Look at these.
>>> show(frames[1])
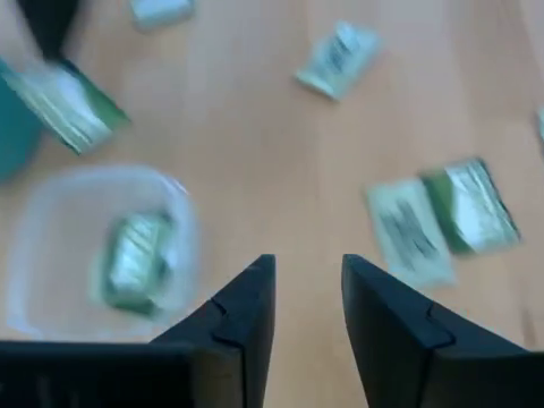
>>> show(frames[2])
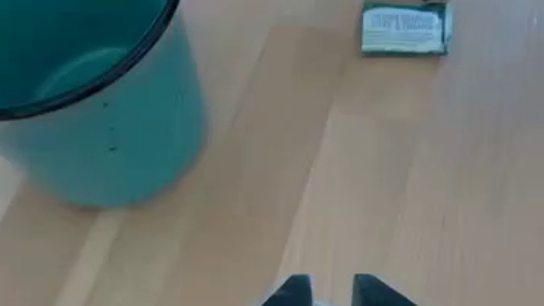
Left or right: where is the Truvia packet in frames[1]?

right

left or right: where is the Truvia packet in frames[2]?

right

